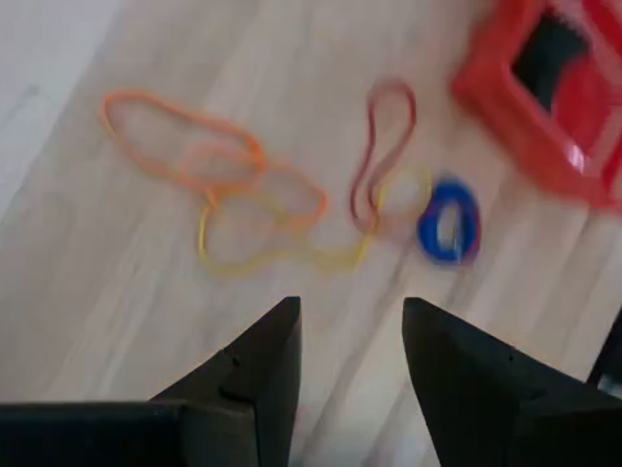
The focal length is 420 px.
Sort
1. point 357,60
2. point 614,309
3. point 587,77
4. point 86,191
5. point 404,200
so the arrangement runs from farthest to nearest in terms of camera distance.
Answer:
point 614,309 → point 587,77 → point 404,200 → point 357,60 → point 86,191

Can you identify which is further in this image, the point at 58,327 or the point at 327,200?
the point at 327,200

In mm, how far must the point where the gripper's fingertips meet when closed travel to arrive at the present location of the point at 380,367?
165

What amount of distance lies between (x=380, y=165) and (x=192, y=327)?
0.13 metres

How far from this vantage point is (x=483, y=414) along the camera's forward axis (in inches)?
2.59

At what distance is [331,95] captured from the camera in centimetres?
22.2

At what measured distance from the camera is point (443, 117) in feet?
0.83

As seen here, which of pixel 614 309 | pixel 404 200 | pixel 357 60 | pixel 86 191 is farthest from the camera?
pixel 614 309

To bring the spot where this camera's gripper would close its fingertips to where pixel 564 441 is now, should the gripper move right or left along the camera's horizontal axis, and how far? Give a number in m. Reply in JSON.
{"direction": "right", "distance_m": 0.018}

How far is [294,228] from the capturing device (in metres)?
0.22

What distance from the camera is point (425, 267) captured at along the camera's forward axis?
0.26m

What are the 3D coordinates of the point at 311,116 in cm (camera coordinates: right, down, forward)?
(0.0, -6.1, 22.0)

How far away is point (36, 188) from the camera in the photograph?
17.6 centimetres

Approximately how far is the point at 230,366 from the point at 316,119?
0.570 feet

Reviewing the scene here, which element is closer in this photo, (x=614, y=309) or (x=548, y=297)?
(x=548, y=297)

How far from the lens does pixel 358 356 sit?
0.25m

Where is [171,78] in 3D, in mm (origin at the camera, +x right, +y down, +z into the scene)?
(-63, -70, 191)

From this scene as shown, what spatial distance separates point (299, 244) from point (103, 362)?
111mm

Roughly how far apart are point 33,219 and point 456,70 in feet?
0.77

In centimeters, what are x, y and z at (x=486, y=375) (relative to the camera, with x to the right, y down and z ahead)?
(2.7, 2.2, 6.5)

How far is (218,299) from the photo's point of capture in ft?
0.70

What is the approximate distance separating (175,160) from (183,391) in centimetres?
15.4

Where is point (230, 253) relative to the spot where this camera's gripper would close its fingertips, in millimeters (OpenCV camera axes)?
(-52, -10, 103)

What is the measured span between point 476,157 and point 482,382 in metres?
0.23

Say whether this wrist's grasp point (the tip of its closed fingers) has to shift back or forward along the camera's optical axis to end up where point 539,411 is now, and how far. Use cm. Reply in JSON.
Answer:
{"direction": "back", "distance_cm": 5.6}

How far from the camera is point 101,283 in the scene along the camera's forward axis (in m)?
0.19

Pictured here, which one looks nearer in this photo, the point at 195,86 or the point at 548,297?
the point at 195,86
